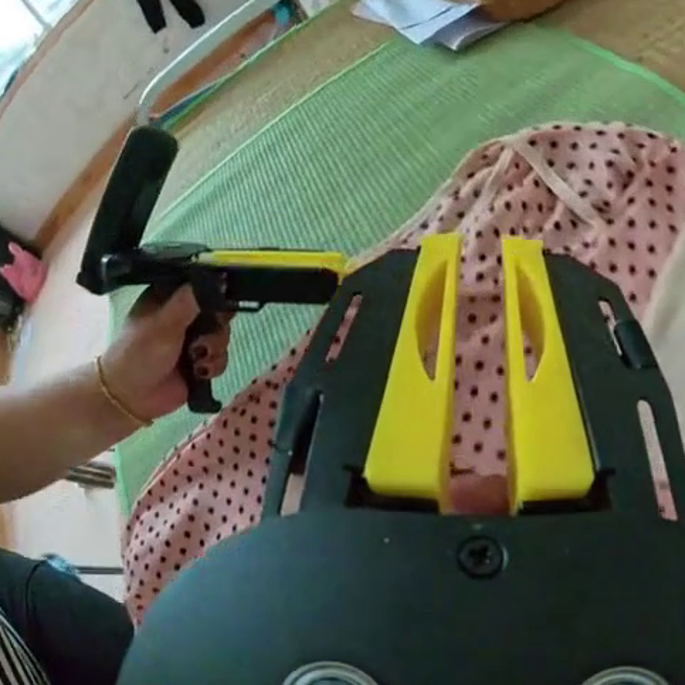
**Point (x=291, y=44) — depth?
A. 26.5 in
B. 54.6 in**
A. 26.5 in

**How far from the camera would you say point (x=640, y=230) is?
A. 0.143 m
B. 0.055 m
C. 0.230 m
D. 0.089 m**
C. 0.230 m

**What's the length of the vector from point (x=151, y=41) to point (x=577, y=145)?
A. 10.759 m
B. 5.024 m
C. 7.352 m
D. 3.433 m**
D. 3.433 m

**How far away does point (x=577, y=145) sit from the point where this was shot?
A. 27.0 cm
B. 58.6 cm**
A. 27.0 cm

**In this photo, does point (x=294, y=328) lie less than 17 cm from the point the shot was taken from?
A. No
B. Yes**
A. No

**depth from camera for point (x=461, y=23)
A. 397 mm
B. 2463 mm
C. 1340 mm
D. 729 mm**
A. 397 mm

